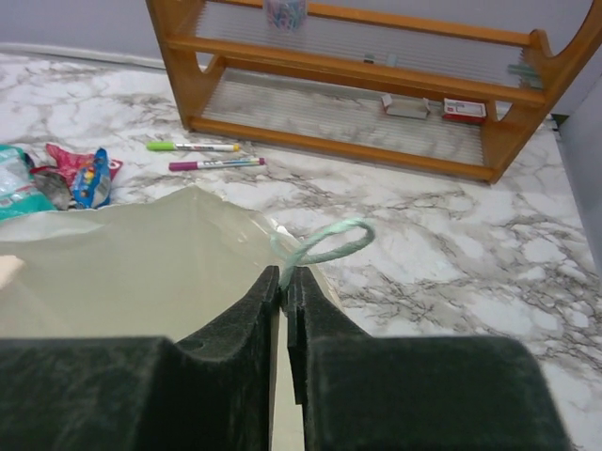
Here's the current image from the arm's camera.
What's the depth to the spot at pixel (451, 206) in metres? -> 0.54 metres
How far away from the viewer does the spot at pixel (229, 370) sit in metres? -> 0.05 metres
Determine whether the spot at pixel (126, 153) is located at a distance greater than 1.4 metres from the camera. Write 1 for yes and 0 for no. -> 0
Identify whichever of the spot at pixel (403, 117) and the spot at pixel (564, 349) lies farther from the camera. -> the spot at pixel (403, 117)
